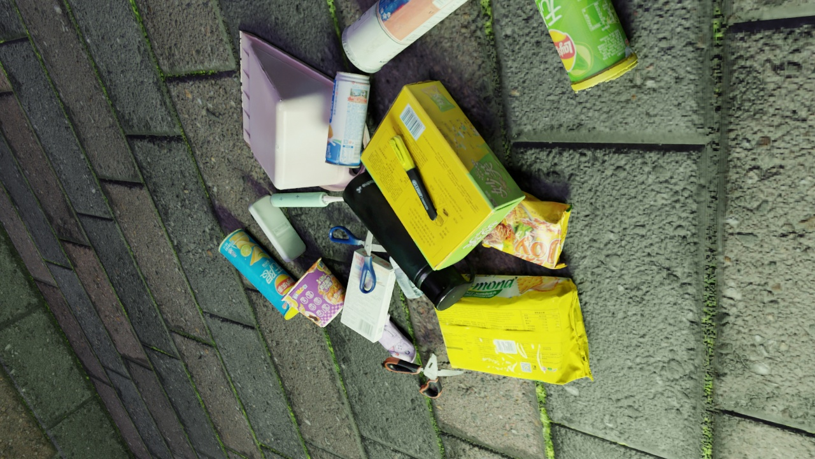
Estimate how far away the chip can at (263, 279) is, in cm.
123.1
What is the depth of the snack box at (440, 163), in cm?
80.2
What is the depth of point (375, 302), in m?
1.049
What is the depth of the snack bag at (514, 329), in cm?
87.4
